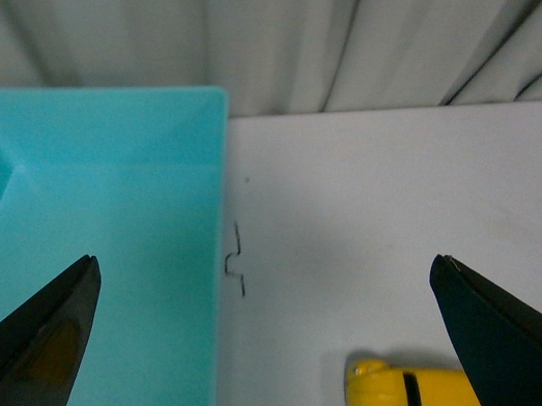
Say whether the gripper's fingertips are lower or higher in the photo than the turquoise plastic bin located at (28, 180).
lower
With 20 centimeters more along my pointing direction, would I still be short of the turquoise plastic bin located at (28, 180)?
yep
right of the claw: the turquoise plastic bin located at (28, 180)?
nope
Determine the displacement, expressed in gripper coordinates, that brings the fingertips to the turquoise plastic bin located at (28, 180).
left 21.0 centimeters, down 15.3 centimeters, forward 28.9 centimeters
